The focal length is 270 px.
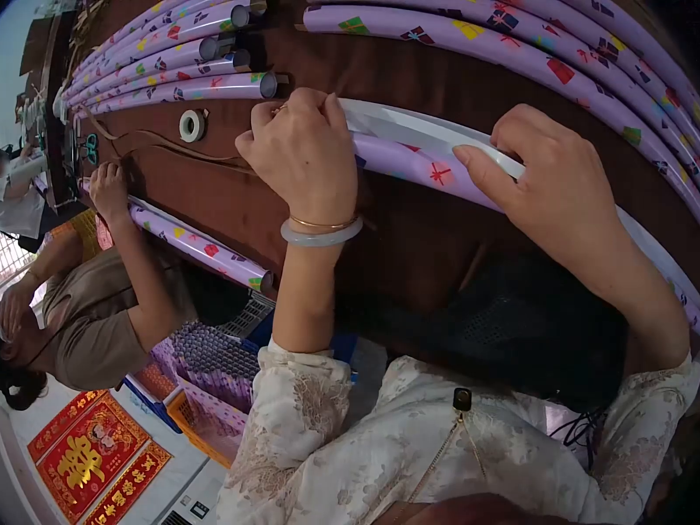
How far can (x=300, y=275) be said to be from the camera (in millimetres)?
228

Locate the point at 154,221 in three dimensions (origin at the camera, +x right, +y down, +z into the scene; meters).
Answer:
(-0.337, -0.073, 0.373)

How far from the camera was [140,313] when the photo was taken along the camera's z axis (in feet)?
1.360

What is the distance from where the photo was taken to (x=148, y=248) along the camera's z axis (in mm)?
443

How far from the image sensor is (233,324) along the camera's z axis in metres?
1.284

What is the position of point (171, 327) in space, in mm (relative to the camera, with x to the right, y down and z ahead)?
(-414, 152, 512)

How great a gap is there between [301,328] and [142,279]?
1.330 ft

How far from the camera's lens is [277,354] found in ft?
0.920

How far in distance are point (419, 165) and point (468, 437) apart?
251mm

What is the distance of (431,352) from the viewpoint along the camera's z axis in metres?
0.312

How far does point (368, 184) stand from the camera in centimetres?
25.9

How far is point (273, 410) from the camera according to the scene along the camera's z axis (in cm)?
22.5

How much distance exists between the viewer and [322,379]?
0.894 feet

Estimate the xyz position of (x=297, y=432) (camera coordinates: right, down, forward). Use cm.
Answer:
(-4.7, 16.2, 21.4)
